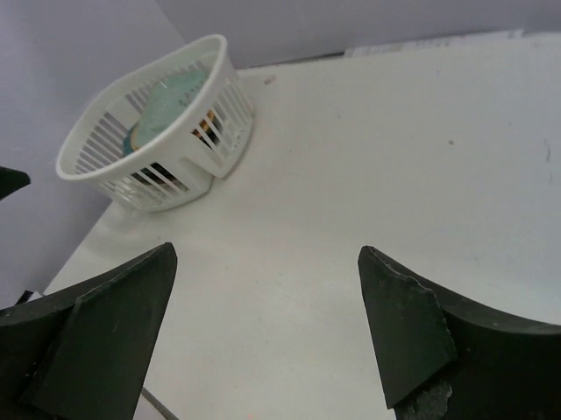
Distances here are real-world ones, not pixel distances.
The spot at pixel (213, 124) and the spot at pixel (344, 139) sit about 225 millimetres from each other.
Of the spot at pixel (80, 110) and the spot at pixel (289, 179), the one in front from the camera's view is the spot at pixel (289, 179).
Relative to the camera, the spot at pixel (213, 124) sits at a depth of 593 millimetres.
